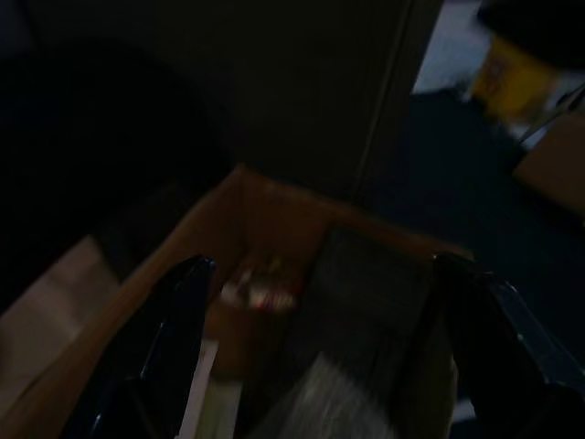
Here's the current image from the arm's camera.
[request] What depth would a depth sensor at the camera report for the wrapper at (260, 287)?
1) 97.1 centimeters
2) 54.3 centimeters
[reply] 2
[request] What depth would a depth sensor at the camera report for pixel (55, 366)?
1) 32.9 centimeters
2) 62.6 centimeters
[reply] 1
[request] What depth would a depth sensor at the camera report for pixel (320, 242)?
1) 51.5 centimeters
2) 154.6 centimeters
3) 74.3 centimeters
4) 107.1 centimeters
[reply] 1
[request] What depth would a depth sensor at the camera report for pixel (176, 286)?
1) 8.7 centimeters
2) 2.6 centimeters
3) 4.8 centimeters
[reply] 1
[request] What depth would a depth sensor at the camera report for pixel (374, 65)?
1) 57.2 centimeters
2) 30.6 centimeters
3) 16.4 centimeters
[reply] 1
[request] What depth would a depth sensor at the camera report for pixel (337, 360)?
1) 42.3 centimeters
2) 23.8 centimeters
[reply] 1
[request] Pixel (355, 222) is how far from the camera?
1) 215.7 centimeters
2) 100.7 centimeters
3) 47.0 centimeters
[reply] 3
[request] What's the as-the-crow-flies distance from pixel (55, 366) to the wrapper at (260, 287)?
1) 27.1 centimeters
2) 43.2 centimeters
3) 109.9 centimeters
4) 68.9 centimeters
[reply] 1
